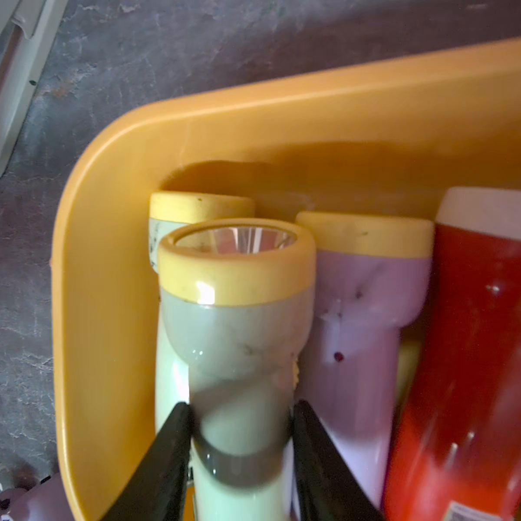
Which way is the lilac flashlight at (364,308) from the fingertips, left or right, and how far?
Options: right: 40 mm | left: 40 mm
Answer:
right: 40 mm
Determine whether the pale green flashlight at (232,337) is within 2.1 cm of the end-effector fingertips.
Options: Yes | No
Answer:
No
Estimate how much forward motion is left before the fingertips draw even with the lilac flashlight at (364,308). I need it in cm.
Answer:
1.5 cm
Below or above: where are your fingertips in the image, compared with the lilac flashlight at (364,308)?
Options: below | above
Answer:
below
